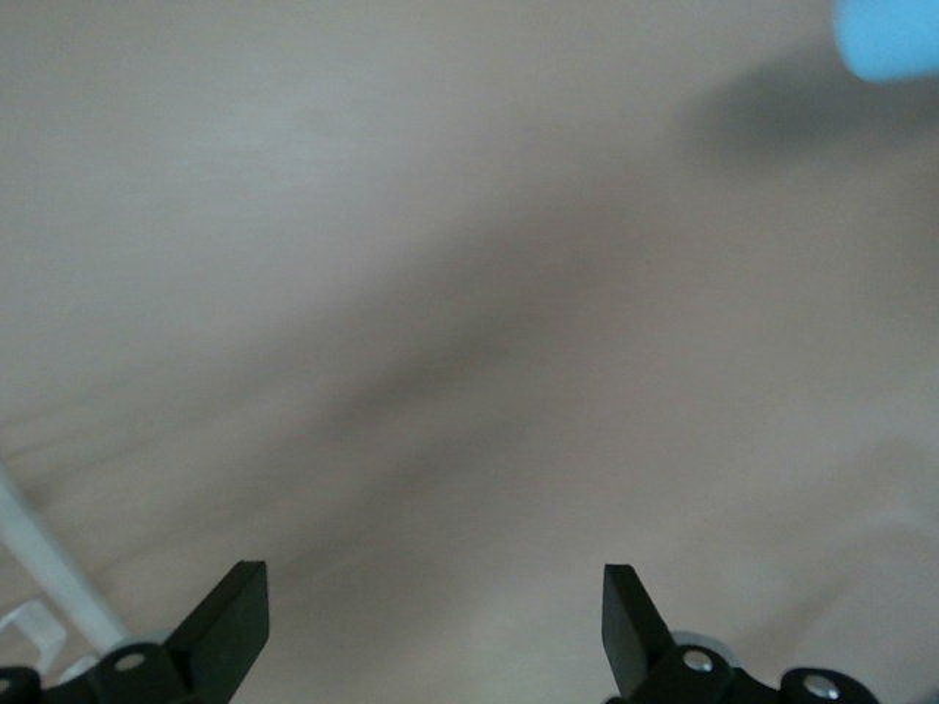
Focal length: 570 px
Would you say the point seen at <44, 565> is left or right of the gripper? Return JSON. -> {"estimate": "left"}
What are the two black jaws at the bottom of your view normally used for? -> Gripping and holding objects.
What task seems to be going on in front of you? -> It isn't clear what the task is, as my gripper is just open over a pale surface and holding nothing.
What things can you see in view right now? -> I can see two black gripper fingers, a pale surface with soft shadows, part of a light blue rounded object, and a whitish bar with some white pieces beside it.
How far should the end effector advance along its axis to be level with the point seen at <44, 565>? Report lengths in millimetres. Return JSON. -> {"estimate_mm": 254}
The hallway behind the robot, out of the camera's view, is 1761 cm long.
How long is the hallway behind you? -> The hallway behind me is 1761 cm long.
